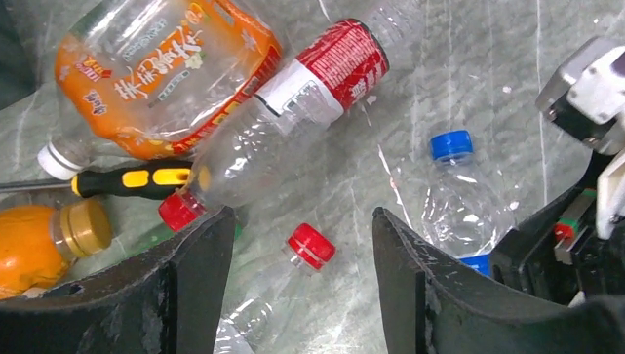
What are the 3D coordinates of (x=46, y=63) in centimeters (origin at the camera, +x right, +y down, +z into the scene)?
(-21.8, -9.3, 34.3)

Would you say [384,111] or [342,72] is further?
[384,111]

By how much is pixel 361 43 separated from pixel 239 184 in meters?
0.12

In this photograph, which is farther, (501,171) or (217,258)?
(501,171)

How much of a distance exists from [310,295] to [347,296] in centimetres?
2.9

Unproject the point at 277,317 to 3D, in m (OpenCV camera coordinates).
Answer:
(-0.027, 0.107, 0.326)

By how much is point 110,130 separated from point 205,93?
6.8cm

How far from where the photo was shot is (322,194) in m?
0.34

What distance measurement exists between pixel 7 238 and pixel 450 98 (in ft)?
1.11

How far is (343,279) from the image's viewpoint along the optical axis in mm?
331

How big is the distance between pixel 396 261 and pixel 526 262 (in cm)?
10.8

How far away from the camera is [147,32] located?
0.30 metres

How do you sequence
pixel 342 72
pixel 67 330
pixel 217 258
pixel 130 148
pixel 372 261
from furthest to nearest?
pixel 372 261 > pixel 130 148 > pixel 342 72 > pixel 217 258 > pixel 67 330

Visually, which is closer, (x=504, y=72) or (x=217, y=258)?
(x=217, y=258)

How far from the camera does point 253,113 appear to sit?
27.2 cm

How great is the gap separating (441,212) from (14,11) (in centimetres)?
38.7

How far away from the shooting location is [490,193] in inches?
13.15

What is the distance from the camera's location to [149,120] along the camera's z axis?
29.0 centimetres

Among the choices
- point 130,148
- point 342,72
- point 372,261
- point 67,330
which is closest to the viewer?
point 67,330

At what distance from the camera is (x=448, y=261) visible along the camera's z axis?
3.71 inches

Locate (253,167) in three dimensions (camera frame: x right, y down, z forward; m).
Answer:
(-0.038, -0.007, 0.277)

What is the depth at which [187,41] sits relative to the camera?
0.969 feet

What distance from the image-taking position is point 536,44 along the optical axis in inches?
13.43
